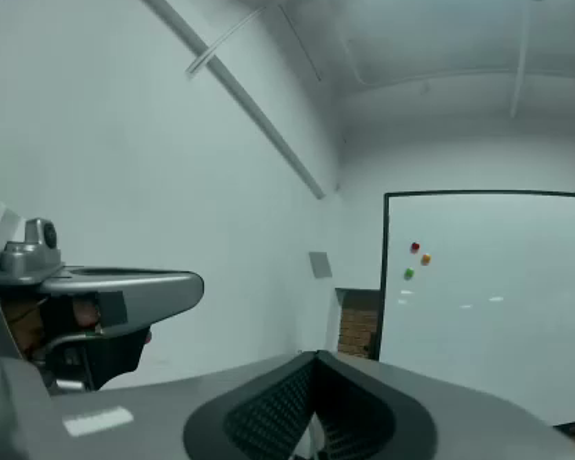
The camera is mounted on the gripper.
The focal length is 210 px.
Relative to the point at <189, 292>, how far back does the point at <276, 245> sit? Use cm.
109

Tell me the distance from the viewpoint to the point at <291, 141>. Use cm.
133

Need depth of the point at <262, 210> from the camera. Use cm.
116

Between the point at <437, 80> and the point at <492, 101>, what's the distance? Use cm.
57

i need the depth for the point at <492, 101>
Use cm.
117

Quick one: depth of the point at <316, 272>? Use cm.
155

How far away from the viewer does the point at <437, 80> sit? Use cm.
129

